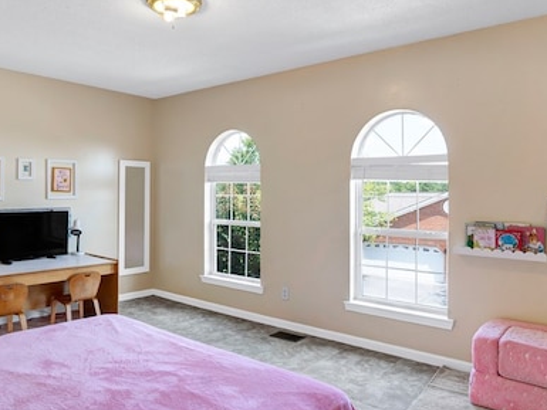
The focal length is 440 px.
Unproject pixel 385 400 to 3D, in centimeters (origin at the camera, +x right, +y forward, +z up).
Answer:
(75, 321, -133)

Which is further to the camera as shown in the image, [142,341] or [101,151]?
[101,151]

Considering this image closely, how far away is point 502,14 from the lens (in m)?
3.25

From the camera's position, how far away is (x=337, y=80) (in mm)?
4294

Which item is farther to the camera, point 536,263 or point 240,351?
point 240,351

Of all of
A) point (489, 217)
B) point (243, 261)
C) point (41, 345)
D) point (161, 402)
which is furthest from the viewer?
point (243, 261)

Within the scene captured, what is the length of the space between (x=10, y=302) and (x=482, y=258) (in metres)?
3.88

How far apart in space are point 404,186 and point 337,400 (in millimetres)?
2358

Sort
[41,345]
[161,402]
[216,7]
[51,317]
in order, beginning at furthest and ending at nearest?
[51,317], [216,7], [41,345], [161,402]

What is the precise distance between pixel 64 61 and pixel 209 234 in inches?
101

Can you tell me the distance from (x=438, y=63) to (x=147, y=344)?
311 cm

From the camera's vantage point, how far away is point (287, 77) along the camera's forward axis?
465 centimetres

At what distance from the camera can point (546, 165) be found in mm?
3331

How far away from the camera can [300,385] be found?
7.36 ft

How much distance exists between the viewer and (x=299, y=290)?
4650 millimetres

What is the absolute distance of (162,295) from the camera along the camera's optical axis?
19.5ft

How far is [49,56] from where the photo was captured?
157 inches

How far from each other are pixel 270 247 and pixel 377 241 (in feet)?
3.79

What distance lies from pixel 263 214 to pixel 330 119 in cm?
127

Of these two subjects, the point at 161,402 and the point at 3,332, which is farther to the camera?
the point at 3,332

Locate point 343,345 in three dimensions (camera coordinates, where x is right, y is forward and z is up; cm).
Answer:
(63, 426, -128)

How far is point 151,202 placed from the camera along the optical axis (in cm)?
599

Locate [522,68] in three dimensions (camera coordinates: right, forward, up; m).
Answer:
(1.82, 3.38, 1.01)
